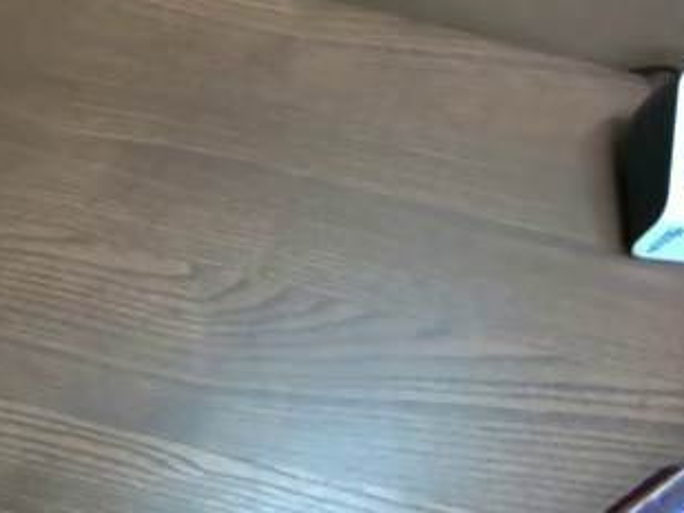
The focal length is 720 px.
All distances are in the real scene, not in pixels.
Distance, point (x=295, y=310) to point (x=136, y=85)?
8.4 inches.
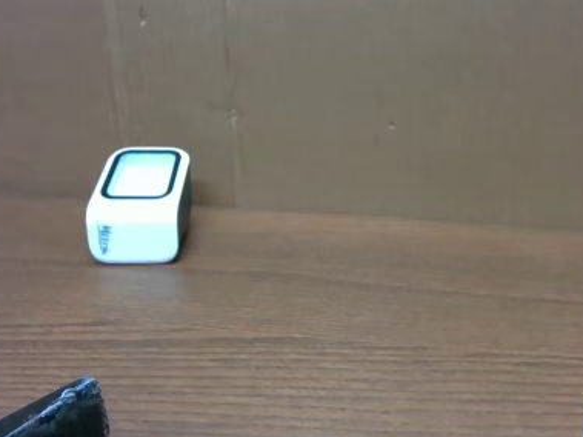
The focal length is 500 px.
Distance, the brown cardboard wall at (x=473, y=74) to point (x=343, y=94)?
5.8 inches.
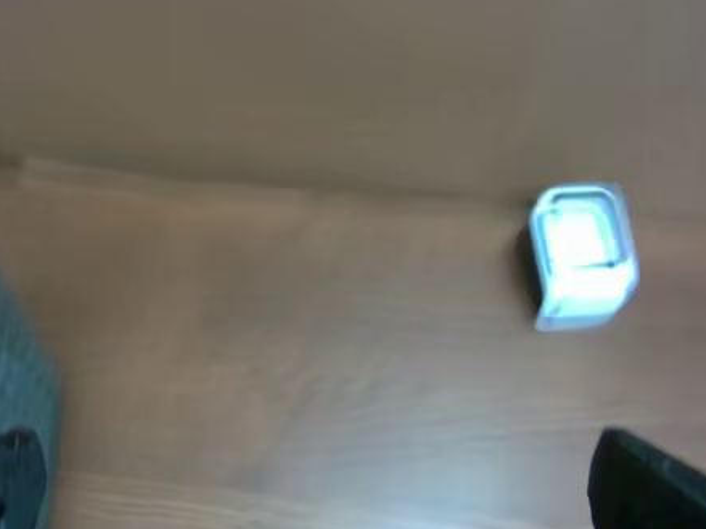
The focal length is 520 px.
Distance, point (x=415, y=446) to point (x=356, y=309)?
6.4 inches.
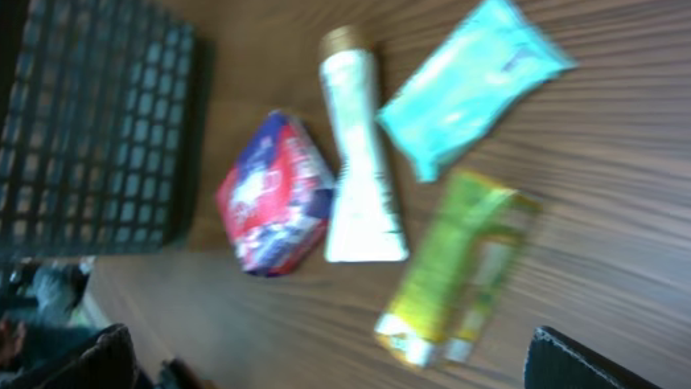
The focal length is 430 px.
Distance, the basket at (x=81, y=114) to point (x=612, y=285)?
21.4 inches.
